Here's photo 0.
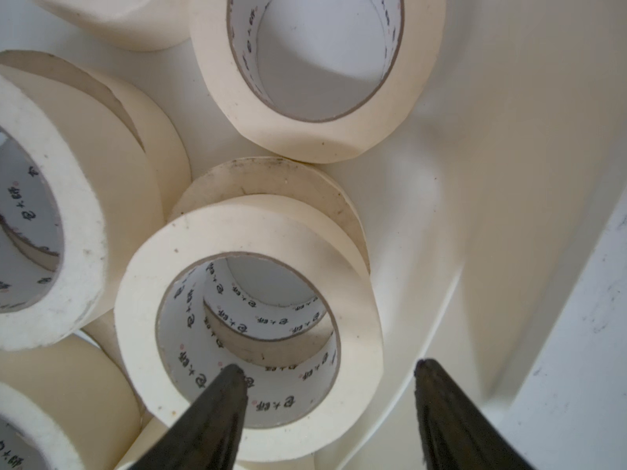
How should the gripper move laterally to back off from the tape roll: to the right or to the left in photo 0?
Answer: right
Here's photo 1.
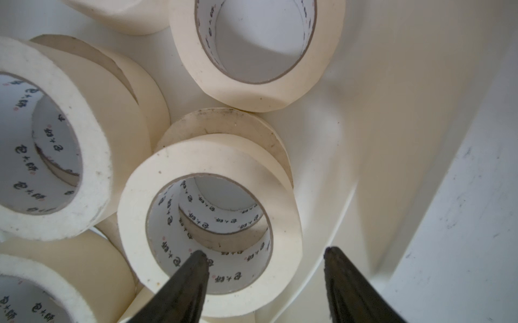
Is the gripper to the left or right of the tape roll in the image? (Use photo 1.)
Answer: right
